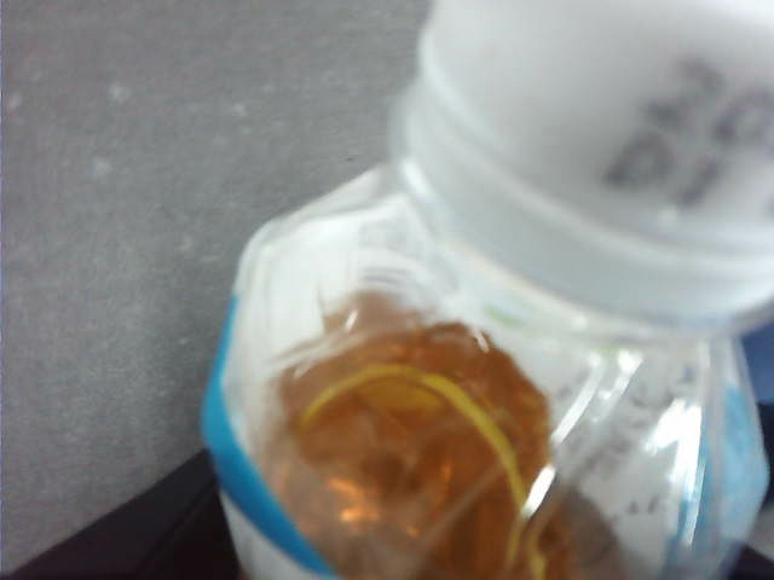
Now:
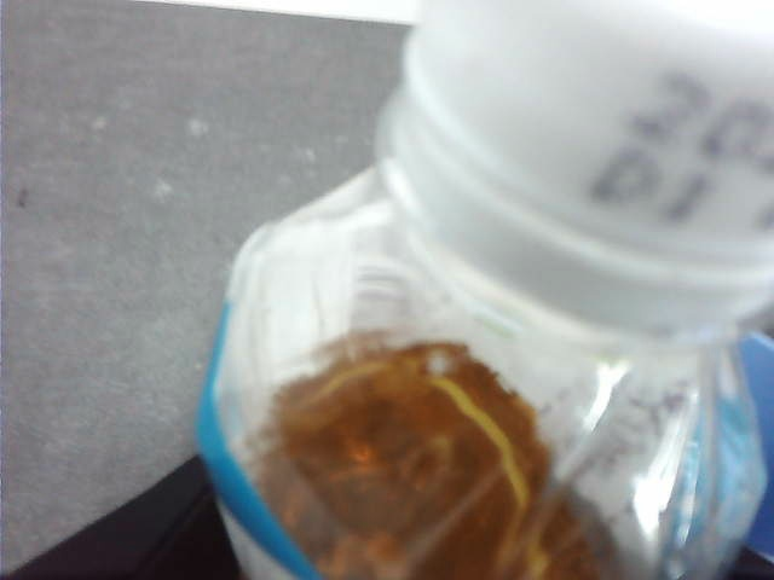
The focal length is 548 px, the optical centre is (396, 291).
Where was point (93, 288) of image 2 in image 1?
[62, 282]
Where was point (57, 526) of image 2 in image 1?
[95, 502]
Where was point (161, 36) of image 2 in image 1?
out of view
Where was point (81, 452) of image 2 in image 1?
[98, 436]
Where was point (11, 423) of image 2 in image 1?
[24, 422]
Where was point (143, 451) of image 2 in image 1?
[153, 425]
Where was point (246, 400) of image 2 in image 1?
moved
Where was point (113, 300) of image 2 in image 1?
[84, 291]
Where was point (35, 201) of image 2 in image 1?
out of view
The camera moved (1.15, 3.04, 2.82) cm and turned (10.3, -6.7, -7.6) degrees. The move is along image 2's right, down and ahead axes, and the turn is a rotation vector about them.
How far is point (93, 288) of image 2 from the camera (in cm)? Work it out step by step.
In image 1: (62, 282)
Lens distortion: small
Corrected for the turn = (62, 282) rotated by (-10.3, 6.7, 7.6) degrees = (140, 341)
Disparity in y = 341 - 288 = 53 px
Pixels from centre = 341 - 291 = 50 px
Depth = (focal length · move down - pixels from centre · move ahead) / disparity = (548 · 3.04 - 50 · 2.82) / 53 = (1665.92 - 141) / 53 = 1524.92 / 53 = 28.8 cm
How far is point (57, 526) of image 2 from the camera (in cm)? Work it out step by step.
In image 1: (95, 502)
Lens distortion: small
Corrected for the turn = (95, 502) rotated by (-10.3, 6.7, 7.6) degrees = (122, 567)
Disparity in x = 122 - 57 = 65 px
Pixels from centre = 122 - 396 = -274 px
Depth = (focal length · move right - pixels from centre · move ahead) / disparity = (548 · 1.15 - (-274) · 2.82) / 65 = (630.2 - (-772.68)) / 65 = 1402.88 / 65 = 21.6 cm
